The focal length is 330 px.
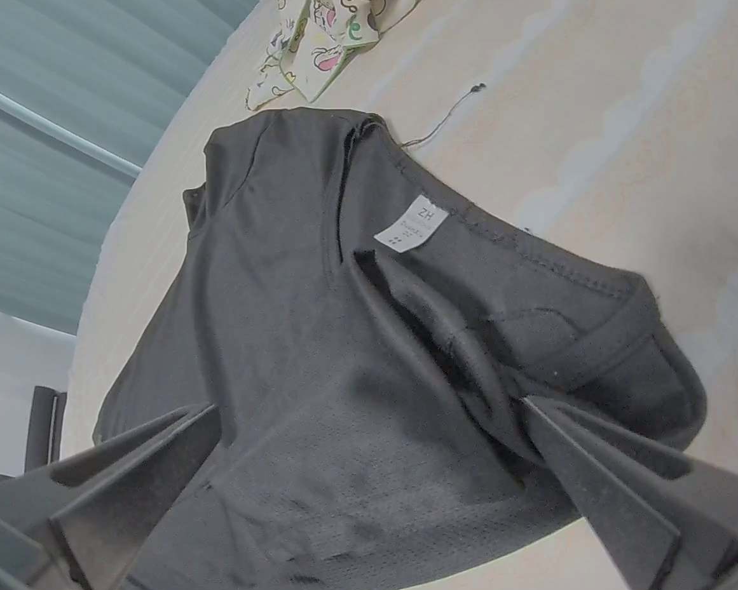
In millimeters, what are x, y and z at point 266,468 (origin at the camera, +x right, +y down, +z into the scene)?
(-50, 88, 154)

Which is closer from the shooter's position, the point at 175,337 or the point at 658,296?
the point at 658,296

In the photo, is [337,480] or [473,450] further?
[337,480]

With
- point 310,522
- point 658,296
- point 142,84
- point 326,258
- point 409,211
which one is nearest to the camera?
point 658,296

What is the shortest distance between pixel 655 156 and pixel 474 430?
11.7 centimetres

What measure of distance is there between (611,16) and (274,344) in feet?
0.866

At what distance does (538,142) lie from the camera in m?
0.125

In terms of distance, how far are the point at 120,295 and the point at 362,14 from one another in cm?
67.0

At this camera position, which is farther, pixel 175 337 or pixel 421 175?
pixel 175 337

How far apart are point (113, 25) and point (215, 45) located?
0.464 m

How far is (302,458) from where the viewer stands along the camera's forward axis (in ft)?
0.465

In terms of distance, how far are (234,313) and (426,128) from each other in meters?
0.186

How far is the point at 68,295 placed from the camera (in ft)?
5.590

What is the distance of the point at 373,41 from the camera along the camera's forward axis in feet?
0.743

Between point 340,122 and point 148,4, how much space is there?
1496 millimetres

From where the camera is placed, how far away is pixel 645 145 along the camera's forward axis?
0.094 metres

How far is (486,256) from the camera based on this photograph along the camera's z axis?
129 mm

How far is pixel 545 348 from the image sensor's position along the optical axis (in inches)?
3.93

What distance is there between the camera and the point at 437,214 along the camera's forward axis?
14.9 cm

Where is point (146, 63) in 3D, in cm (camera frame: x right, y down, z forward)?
(-97.5, -96.9, 102.1)

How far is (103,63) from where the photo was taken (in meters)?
0.936

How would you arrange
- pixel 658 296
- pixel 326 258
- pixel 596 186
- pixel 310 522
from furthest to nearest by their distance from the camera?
1. pixel 326 258
2. pixel 310 522
3. pixel 596 186
4. pixel 658 296

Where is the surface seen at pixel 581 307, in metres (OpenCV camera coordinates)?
(0.070, 0.006, 0.099)
